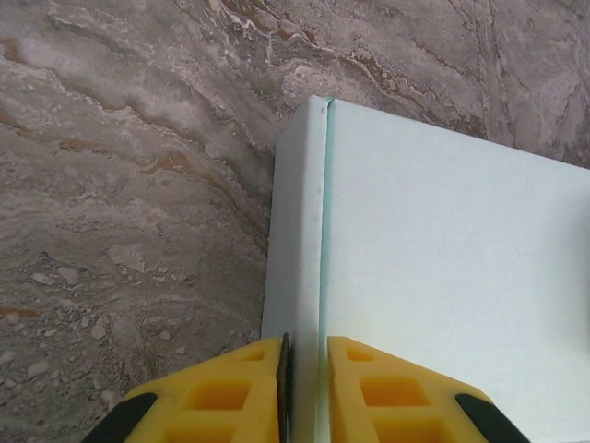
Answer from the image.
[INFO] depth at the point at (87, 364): 0.097 m
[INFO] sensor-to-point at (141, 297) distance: 0.108 m
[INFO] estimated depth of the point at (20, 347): 0.090 m
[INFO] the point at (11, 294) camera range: 0.090 m
